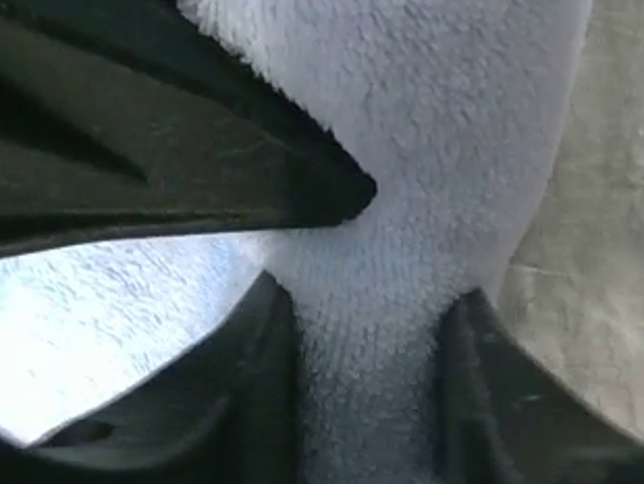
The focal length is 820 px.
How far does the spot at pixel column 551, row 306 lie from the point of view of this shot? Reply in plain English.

Looks like 0.165 meters.

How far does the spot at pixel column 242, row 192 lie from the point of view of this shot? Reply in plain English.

Looks like 0.120 meters.

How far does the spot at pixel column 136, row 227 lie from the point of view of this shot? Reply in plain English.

Looks like 0.125 meters.

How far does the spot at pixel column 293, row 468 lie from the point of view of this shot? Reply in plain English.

Looks like 0.134 meters.

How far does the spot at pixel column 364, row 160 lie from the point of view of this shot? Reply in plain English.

Looks like 0.122 meters.

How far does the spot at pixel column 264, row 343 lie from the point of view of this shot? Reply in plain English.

Looks like 0.106 meters.

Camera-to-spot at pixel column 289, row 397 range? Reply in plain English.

I'd say 0.129 meters.

